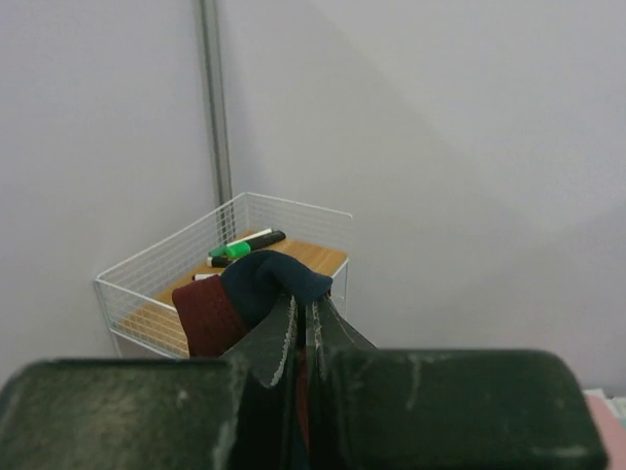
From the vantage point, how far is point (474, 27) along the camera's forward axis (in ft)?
2.036

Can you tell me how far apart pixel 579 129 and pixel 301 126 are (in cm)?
47.1

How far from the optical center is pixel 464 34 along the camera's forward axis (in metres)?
0.627

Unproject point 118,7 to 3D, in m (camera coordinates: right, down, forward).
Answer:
(-0.232, -0.271, 0.481)

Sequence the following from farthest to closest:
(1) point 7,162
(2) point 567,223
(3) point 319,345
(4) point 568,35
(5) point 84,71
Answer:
1. (2) point 567,223
2. (4) point 568,35
3. (5) point 84,71
4. (1) point 7,162
5. (3) point 319,345

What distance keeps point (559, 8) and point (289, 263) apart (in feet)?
2.239

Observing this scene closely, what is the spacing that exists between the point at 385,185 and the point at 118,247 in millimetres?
470

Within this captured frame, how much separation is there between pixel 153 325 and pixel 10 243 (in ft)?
0.575

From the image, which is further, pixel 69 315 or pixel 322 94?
pixel 322 94

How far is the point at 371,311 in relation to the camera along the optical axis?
90.6 cm

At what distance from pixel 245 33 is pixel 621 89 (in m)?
0.611

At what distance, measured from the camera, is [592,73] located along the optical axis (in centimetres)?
62.2

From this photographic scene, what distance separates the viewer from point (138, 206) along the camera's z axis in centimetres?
55.8

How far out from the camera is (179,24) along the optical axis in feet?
1.959

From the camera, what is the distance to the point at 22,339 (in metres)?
0.410

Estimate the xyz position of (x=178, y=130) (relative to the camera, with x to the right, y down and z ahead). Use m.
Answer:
(-0.209, -0.163, 0.630)

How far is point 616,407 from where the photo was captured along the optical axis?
2.864 ft

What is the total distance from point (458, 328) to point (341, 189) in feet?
1.357

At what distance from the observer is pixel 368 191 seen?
0.775 meters

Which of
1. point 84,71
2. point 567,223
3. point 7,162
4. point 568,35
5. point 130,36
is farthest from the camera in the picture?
point 567,223

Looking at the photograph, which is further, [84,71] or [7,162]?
[84,71]

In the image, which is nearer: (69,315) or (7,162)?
(7,162)

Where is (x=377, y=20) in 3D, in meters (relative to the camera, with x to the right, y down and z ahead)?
(0.102, -0.341, 0.639)
